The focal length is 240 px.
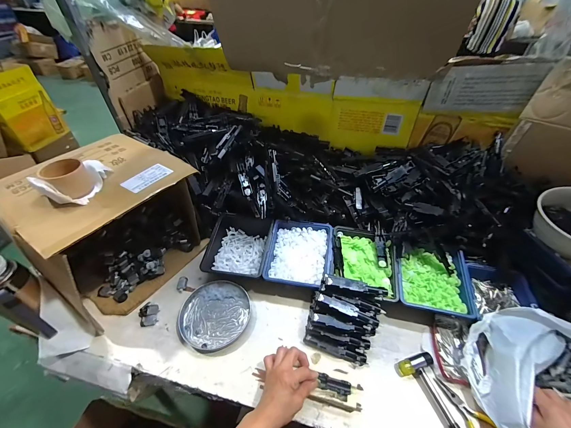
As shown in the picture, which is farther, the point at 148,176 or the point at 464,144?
the point at 464,144

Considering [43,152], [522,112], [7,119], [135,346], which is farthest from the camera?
[43,152]

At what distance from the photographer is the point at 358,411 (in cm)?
41.5

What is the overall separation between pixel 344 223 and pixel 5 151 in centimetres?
200.1

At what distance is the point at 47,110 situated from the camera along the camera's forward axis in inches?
62.90

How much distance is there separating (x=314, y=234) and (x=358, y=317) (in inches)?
8.65

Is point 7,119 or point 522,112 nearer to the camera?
point 522,112

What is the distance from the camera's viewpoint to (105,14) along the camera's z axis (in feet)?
1.79

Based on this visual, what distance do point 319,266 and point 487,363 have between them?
0.34 meters

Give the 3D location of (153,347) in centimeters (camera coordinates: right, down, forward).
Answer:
(-26.3, 26.4, 48.5)

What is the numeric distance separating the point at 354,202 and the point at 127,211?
0.50 meters

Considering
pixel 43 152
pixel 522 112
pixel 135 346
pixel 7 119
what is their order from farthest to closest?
pixel 43 152 → pixel 7 119 → pixel 522 112 → pixel 135 346

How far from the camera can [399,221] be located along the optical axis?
59.1 cm

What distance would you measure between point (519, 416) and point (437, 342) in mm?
144

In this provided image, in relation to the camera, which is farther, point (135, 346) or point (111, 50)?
point (111, 50)

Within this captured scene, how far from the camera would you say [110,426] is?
75.6cm

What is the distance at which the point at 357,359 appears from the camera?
460 millimetres

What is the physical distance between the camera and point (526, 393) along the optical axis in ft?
1.21

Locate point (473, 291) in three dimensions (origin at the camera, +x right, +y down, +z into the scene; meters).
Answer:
(0.406, 0.168, 0.528)

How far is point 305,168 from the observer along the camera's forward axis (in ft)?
2.12

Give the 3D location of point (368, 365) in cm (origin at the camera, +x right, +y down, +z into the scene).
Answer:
(15.7, 28.7, 46.3)

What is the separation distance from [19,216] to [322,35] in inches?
26.65

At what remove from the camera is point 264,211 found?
59.6cm
